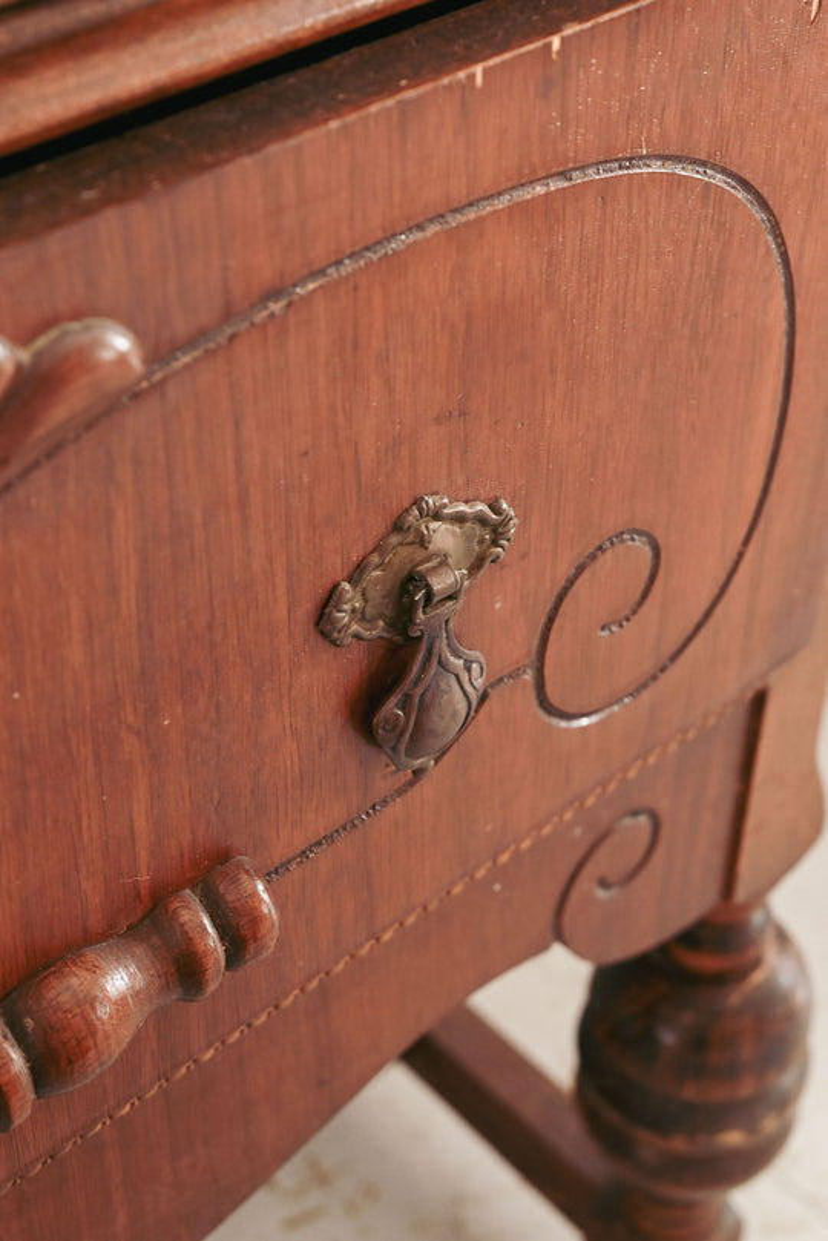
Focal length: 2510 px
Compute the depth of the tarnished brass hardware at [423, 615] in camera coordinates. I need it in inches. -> Around 22.1 inches.
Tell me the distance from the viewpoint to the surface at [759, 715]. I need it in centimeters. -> Around 72.7 centimeters.
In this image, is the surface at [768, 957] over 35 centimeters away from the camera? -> Yes
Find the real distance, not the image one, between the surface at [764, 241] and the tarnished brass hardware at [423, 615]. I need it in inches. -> Roughly 5.0 inches in a straight line.
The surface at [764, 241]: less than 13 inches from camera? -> No
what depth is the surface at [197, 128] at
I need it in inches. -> Estimated at 19.5 inches.
